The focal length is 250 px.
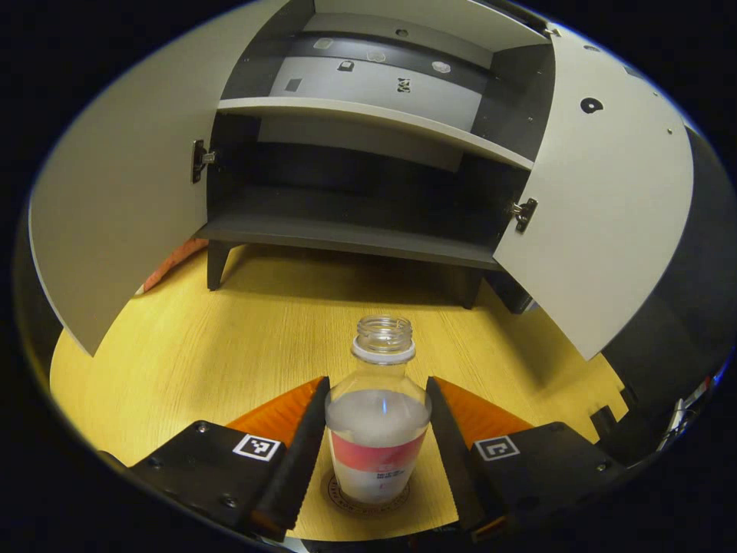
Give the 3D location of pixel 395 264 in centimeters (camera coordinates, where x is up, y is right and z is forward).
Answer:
(2.9, 5.8, 52.1)

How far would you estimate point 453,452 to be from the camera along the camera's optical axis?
0.072 meters

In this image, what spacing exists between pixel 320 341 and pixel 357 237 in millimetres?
167

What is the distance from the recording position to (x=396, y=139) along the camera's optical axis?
477mm

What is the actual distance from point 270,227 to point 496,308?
1.467ft

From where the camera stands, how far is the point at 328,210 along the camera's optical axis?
0.399 meters

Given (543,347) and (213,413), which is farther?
(543,347)

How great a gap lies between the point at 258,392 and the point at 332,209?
33.6 cm

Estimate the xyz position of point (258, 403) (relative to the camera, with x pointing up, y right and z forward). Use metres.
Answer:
(-0.158, -0.123, 0.217)

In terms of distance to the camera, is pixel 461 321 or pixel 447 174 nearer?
pixel 461 321

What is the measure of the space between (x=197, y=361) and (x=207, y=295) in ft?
0.454

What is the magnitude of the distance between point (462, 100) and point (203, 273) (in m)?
0.712

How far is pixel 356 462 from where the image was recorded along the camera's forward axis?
0.099 metres

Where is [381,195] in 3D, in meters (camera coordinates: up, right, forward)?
(0.218, 0.030, 0.552)

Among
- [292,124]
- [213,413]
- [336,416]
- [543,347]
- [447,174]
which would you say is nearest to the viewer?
[336,416]

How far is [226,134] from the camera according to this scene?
25.2 cm

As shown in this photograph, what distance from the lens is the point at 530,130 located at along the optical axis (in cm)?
28.2

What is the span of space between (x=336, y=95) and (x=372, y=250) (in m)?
0.437

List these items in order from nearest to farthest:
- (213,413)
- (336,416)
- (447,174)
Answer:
1. (336,416)
2. (213,413)
3. (447,174)

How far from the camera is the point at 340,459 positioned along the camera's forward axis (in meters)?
0.106

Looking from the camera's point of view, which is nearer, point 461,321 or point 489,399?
point 489,399

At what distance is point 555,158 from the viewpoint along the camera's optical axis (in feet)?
0.781

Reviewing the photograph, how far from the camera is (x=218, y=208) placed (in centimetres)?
31.2
